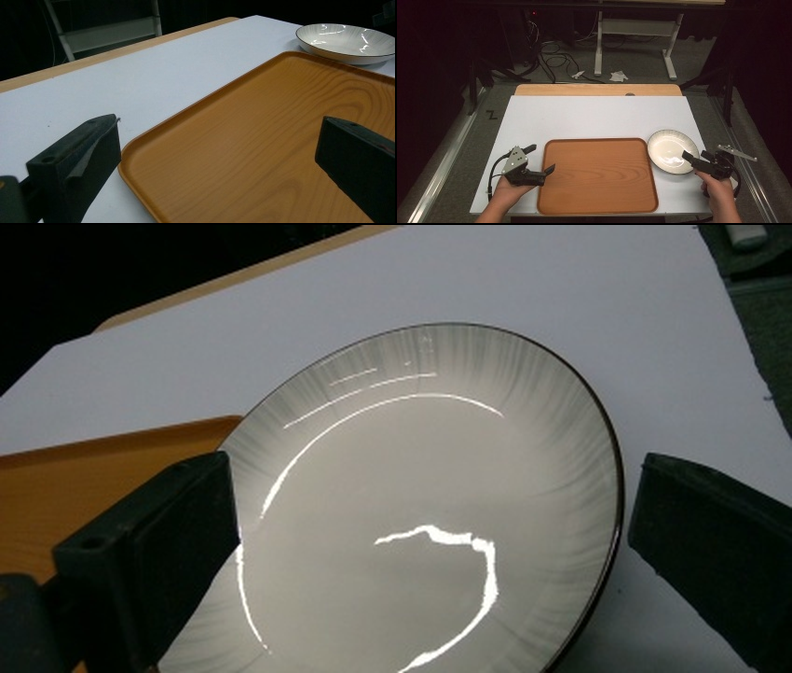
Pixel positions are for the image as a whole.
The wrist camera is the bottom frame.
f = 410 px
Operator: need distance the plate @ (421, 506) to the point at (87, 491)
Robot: 0.266 metres
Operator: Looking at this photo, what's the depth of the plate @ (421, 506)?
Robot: 0.170 metres
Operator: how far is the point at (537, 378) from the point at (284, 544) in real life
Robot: 0.130 metres
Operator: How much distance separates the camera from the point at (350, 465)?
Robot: 0.201 metres
